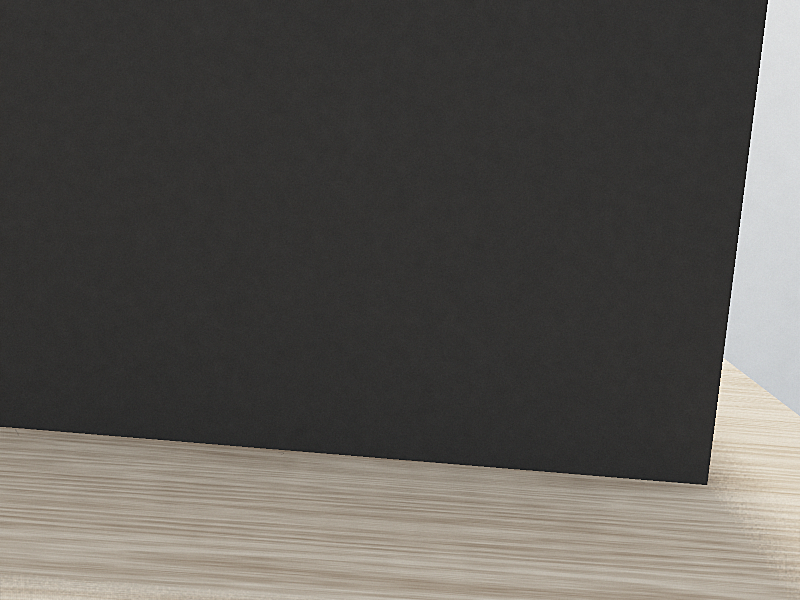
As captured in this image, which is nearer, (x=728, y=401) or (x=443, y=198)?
(x=443, y=198)

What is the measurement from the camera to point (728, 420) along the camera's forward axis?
0.53 m

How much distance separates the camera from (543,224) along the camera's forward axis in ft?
1.40

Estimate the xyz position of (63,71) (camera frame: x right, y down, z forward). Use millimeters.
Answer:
(-104, -71, 417)

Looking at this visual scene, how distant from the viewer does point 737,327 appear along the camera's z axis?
278.8cm

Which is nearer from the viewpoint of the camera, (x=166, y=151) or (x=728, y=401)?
(x=166, y=151)

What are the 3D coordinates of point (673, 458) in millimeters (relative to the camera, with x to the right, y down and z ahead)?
(89, 51, 437)

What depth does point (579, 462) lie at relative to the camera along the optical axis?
0.44m

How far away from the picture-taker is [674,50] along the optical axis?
1.368ft

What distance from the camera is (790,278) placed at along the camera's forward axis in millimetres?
2753

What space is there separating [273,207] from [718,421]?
0.21m

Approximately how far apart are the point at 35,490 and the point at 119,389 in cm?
6.4

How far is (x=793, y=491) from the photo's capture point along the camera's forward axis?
44.0cm

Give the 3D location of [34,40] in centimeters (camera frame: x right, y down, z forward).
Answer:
(-11.3, -8.0, 41.6)

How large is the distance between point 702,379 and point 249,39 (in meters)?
0.18

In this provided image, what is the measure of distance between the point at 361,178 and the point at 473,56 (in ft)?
0.17

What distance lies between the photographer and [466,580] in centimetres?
33.4

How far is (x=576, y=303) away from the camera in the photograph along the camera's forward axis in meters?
0.43

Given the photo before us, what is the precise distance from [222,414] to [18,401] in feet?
0.21

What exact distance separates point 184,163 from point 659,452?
0.583 feet
